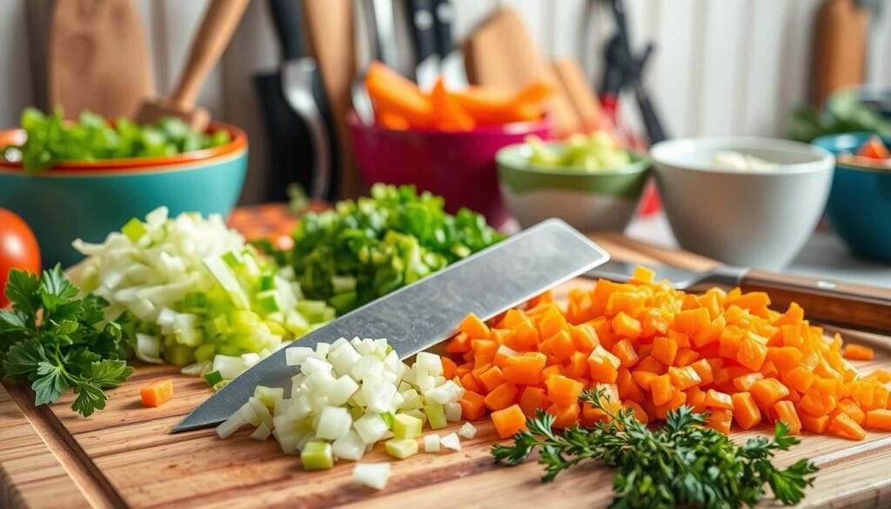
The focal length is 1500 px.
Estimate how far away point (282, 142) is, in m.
1.19
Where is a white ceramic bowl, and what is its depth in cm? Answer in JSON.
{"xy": [743, 197], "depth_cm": 102.3}
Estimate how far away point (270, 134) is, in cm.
119.0
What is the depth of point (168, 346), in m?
0.88
